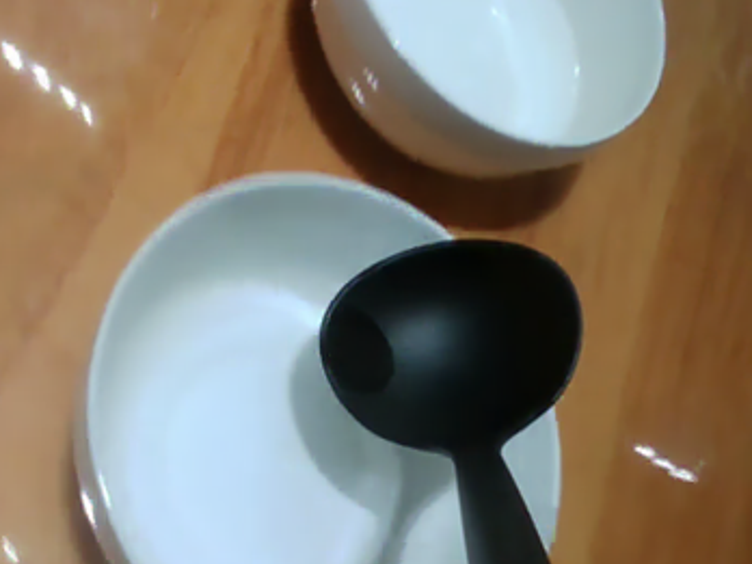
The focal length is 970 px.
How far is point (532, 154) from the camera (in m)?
0.432
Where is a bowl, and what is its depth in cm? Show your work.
Pixel: (493, 76)
Endpoints: (340, 83), (658, 83)
Span in the image = 658 − 340 = 318 px
Actual span ≈ 15.7 cm
Depth = focal length × actual span ÷ span in the image = 970 × 15.7 ÷ 318 = 47.9 cm
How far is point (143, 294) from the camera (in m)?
0.349
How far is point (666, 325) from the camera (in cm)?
55.3
